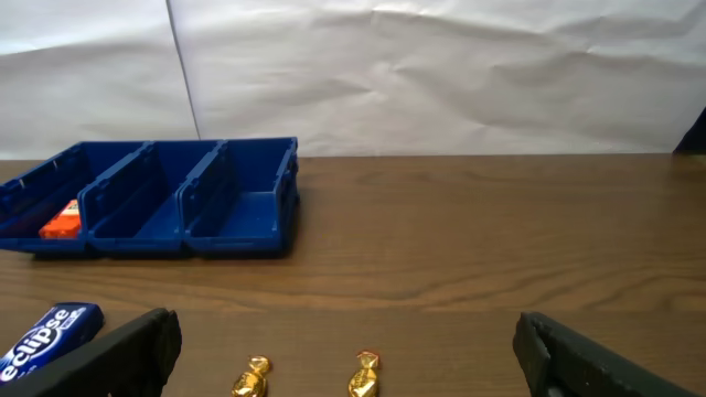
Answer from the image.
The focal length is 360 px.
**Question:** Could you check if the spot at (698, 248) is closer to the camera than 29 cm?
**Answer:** No

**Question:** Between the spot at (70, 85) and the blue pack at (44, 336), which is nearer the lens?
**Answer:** The blue pack at (44, 336).

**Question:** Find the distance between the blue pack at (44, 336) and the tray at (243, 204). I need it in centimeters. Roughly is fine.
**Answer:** Estimated: 25 cm.

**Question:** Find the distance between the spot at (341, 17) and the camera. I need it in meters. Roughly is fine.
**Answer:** The depth is 0.51 m.

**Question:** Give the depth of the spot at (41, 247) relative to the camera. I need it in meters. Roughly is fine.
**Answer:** 0.37 m.

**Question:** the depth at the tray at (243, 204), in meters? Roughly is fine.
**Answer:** Maybe 0.49 m.

